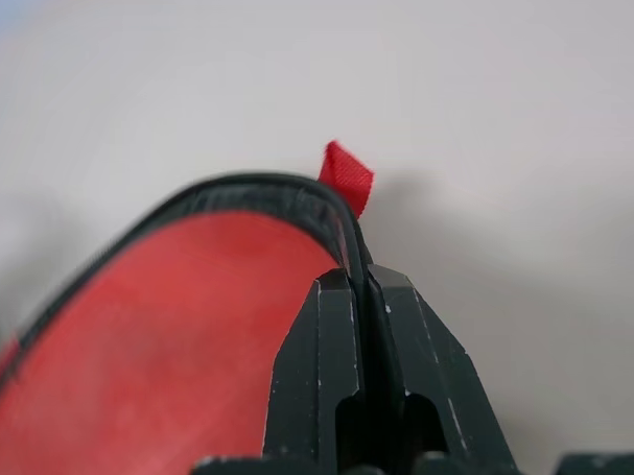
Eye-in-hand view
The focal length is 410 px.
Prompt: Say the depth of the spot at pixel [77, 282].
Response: approximately 18.2 cm

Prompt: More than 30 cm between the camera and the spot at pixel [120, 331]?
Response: no

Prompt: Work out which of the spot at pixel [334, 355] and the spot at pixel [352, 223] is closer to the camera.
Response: the spot at pixel [334, 355]

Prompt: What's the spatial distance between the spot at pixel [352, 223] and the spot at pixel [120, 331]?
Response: approximately 9.6 cm

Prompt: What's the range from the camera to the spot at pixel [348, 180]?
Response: approximately 13.7 cm

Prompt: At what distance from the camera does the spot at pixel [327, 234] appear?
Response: approximately 12.2 cm

